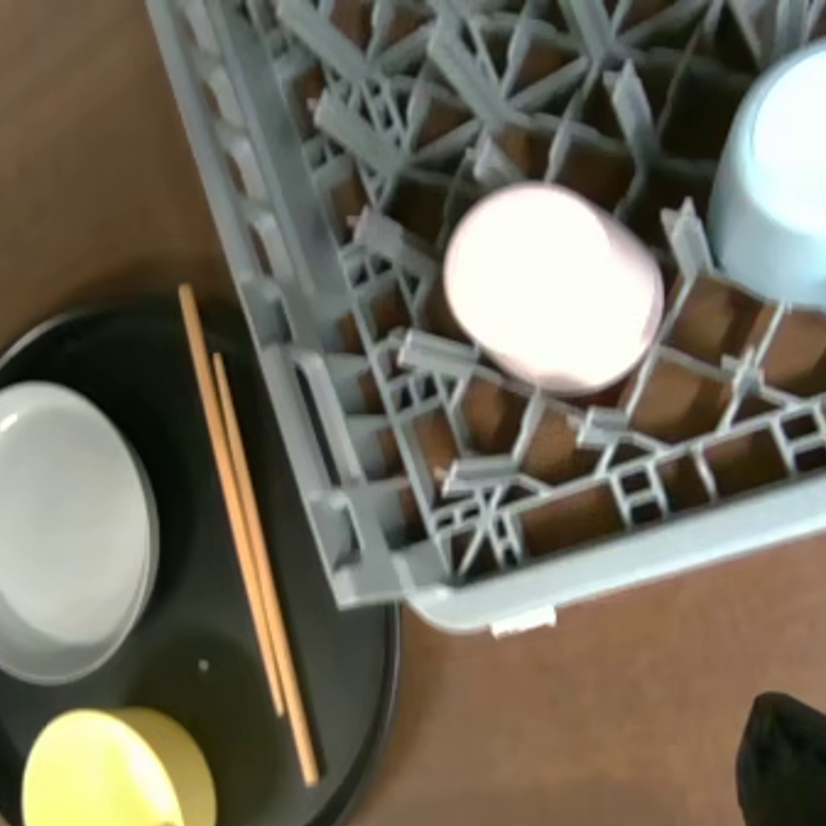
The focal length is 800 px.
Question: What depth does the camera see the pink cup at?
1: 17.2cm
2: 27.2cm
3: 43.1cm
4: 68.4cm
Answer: 2

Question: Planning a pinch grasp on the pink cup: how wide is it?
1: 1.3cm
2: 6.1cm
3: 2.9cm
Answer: 2

